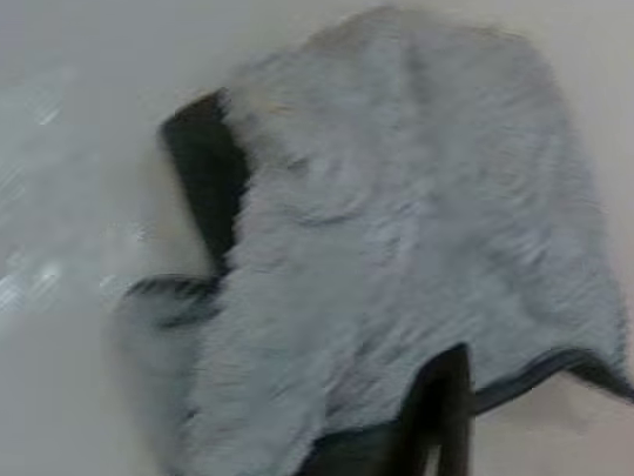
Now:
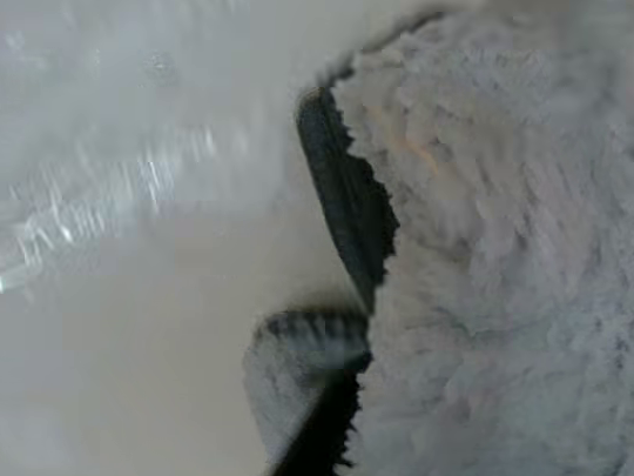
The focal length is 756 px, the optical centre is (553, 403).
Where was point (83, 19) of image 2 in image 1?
[3, 80]
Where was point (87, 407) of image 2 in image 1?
out of view
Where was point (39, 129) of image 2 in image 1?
out of view
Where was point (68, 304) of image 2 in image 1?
out of view
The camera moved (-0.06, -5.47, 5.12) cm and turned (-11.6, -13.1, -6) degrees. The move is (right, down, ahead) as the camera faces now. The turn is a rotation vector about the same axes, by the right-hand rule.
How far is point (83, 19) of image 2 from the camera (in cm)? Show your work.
In image 1: (3, 80)
Lens distortion: too large to triangulate
Depth by eye ≈ 11.2 cm
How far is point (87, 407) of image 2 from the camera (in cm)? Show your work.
In image 1: out of view, so can't triangulate
Depth by eye ≈ 13.0 cm
